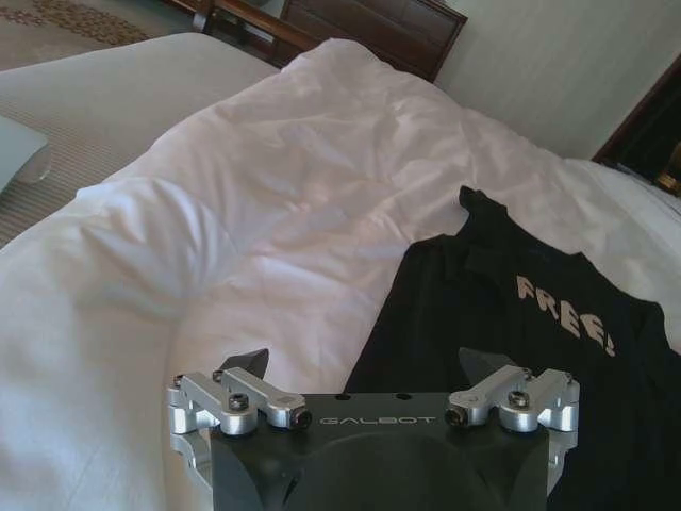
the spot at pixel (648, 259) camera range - 960 millimeters
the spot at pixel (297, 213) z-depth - 485 millimeters
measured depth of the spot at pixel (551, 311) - 568 millimeters
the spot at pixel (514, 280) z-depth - 574 millimeters
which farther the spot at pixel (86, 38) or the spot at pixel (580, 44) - The spot at pixel (580, 44)
